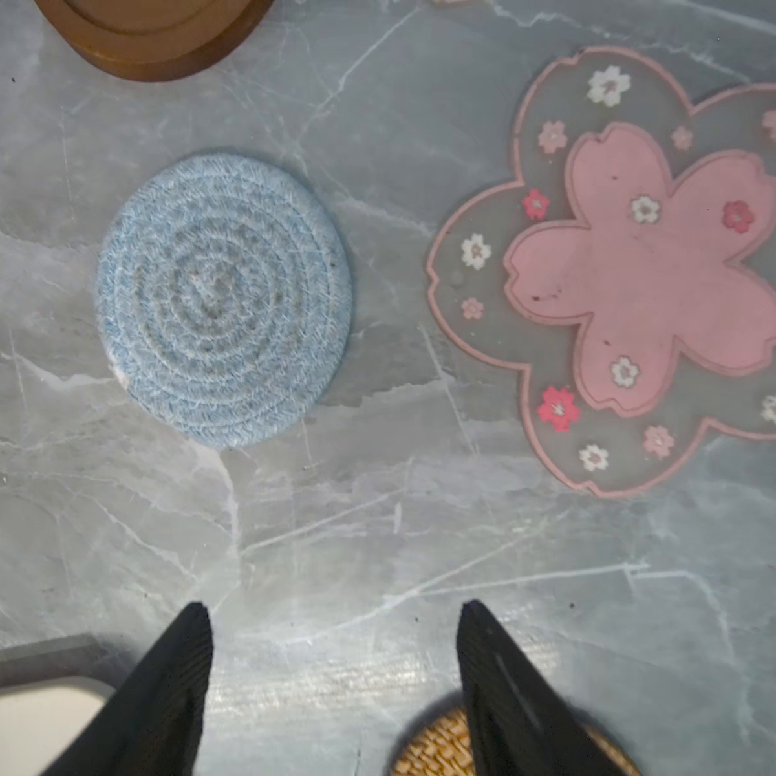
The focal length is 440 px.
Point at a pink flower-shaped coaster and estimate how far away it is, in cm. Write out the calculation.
Pixel: (630, 276)
Endpoints: (634, 52), (653, 482)
Apparent size = sqrt((653 - 634)**2 + (482 - 52)**2) = 430 px
True size ~ 15.2 cm
Depth = focal length * true size / apparent size = 440 * 15.2 / 430 = 15.6 cm
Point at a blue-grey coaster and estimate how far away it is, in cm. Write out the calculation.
Pixel: (225, 281)
Endpoints: (151, 412), (297, 181)
Apparent size = sqrt((297 - 151)**2 + (412 - 181)**2) = 273 px
True size ~ 10.7 cm
Depth = focal length * true size / apparent size = 440 * 10.7 / 273 = 17.2 cm
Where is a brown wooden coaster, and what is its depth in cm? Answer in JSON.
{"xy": [138, 39], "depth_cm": 17.3}
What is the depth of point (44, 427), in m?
0.186
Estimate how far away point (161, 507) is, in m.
0.181
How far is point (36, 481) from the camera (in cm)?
18.6
